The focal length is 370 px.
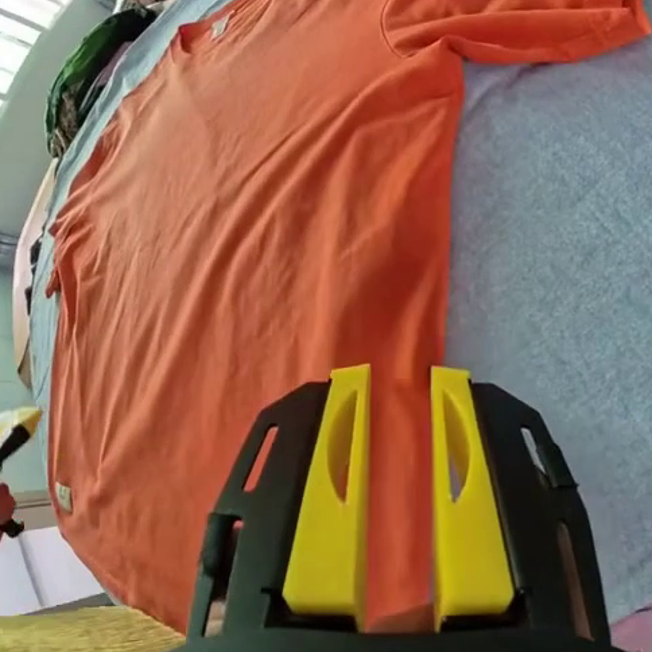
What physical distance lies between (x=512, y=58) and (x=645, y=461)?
0.202 metres

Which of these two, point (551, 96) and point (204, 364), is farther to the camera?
point (204, 364)

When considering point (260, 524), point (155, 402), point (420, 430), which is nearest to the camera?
point (260, 524)

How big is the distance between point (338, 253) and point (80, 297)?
379mm

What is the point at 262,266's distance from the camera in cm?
22.5

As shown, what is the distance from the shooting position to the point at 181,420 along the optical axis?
25.3 centimetres

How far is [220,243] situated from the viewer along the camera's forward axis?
10.11 inches

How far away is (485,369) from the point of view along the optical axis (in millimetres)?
145

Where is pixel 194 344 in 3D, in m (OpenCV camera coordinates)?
(-0.090, 0.010, 0.254)

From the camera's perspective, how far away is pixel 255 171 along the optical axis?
0.833 ft

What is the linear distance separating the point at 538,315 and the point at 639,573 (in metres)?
0.114

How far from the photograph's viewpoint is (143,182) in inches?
14.74

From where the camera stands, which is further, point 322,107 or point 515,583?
point 322,107

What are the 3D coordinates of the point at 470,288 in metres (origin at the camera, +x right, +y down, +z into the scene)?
(0.062, -0.017, 0.156)

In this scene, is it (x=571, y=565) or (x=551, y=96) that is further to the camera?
(x=551, y=96)

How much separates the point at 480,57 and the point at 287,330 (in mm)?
180

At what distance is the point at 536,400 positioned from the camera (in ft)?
0.428

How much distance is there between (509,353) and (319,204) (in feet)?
0.417

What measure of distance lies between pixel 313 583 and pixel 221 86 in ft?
1.304

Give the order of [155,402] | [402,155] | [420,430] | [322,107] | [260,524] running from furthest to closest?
[155,402], [322,107], [402,155], [420,430], [260,524]

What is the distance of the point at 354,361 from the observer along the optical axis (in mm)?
170

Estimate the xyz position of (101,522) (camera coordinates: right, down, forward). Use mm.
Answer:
(-248, 191, 332)

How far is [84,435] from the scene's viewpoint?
36.8cm
